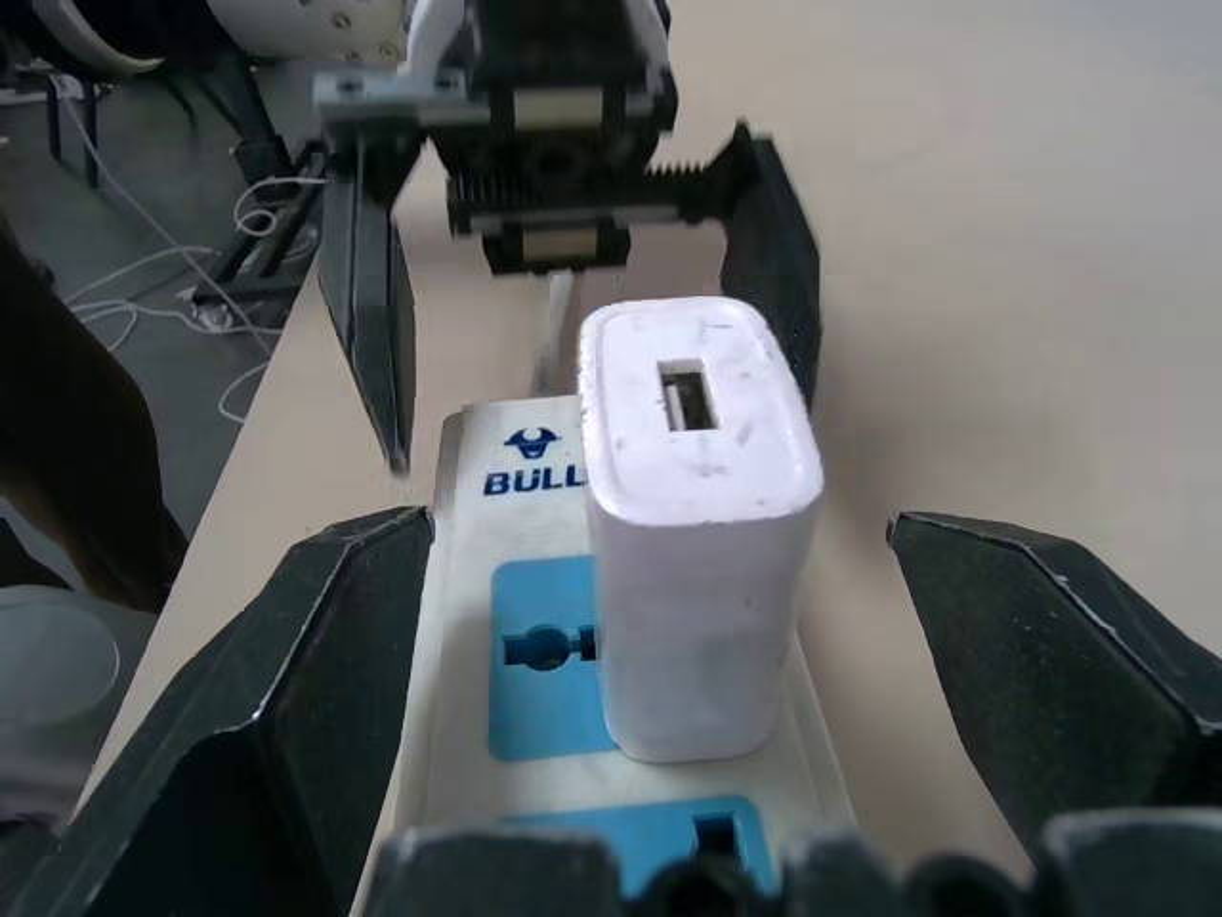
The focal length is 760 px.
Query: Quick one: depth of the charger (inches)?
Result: 2.8
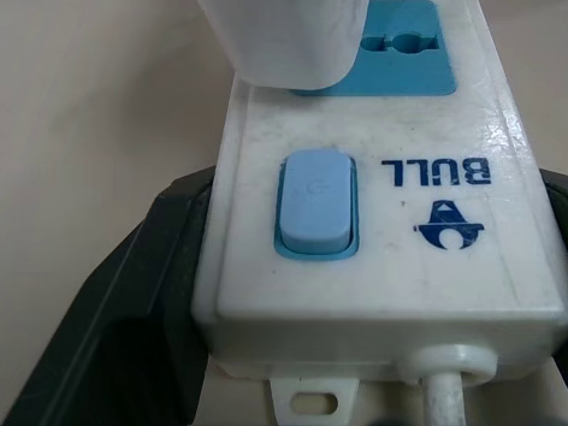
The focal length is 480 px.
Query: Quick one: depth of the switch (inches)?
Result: 2.9
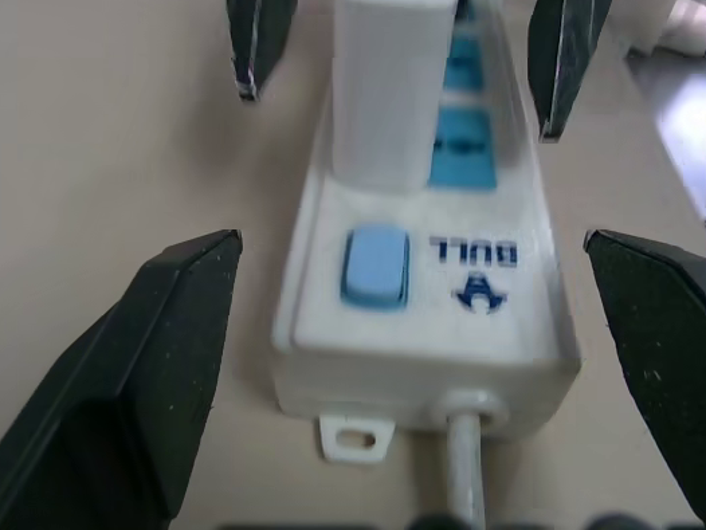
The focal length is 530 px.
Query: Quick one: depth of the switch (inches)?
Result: 3.9
